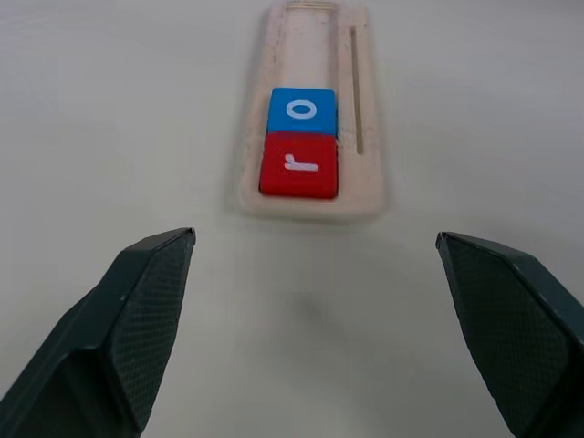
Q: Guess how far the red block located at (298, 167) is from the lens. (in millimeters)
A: 164
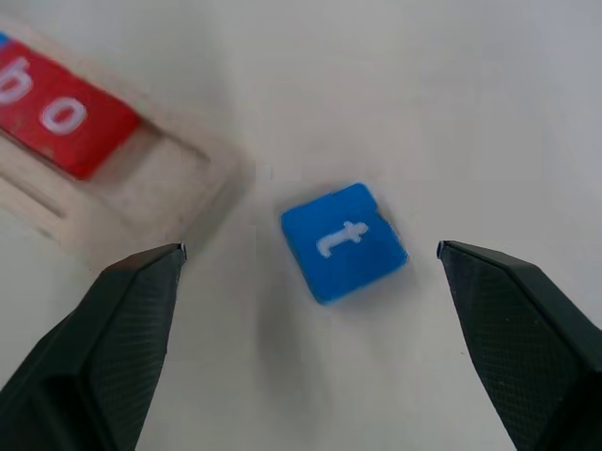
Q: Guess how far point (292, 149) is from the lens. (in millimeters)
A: 153
